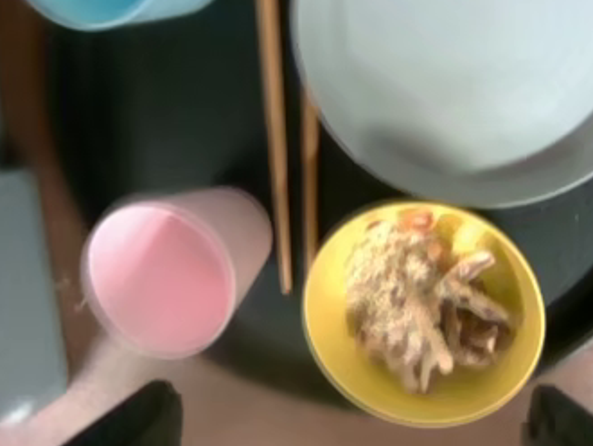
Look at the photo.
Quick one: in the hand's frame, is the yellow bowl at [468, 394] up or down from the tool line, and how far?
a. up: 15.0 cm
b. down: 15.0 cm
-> b
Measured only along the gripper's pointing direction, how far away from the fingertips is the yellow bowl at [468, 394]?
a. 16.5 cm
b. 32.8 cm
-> a
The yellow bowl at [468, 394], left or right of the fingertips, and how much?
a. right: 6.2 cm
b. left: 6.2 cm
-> a
